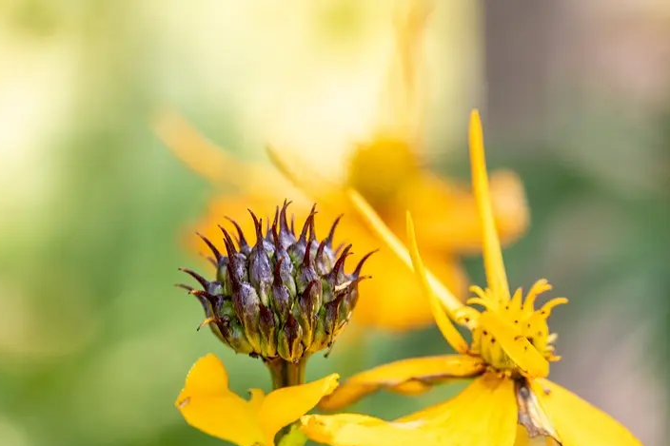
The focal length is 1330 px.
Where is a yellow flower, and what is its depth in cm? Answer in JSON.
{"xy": [492, 392], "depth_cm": 12.3}
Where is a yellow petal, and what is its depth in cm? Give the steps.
Pixel: (434, 437)
Edges: (312, 439), (514, 432)
Size in the image = sqrt((514 - 312)^2 + (439 - 432)^2) = 202 px
True size ≈ 1.7 cm
Depth = focal length * true size / size in the image = 1330 * 1.7 / 202 = 11.2 cm
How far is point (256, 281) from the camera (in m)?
0.109
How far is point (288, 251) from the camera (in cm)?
11.0
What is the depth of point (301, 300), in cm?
10.8
